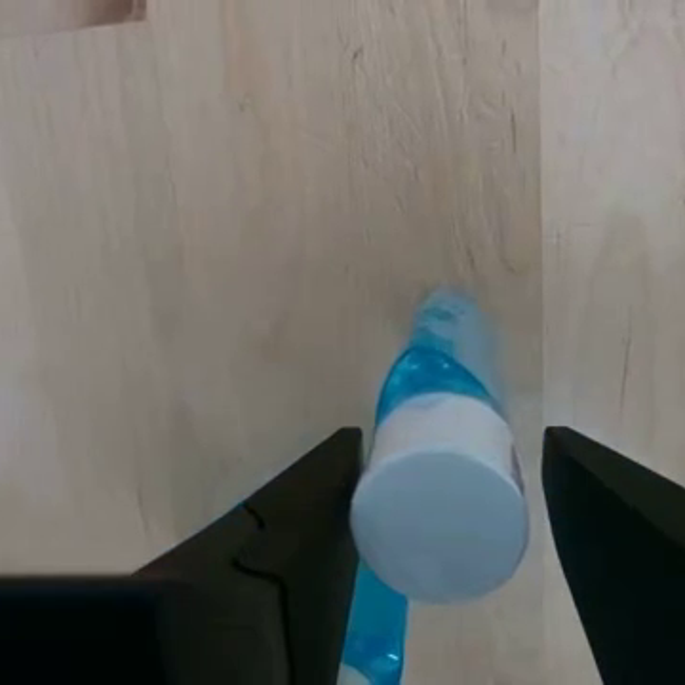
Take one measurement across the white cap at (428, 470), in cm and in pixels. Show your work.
Actual size ~ 3.2 cm
Opposite edges: (414, 398), (456, 600)
Apparent size = sqrt((456 - 414)**2 + (600 - 398)**2) = 206 px
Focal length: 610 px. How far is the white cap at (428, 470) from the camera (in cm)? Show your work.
Distance from the camera = focal length * actual size / apparent size = 610 * 3.2 / 206 = 9.5 cm
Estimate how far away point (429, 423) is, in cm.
9.5
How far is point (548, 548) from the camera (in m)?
0.176
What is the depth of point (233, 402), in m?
0.176
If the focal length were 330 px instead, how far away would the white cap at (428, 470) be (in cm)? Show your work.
Distance from the camera = focal length * actual size / apparent size = 330 * 3.2 / 206 = 5.1 cm
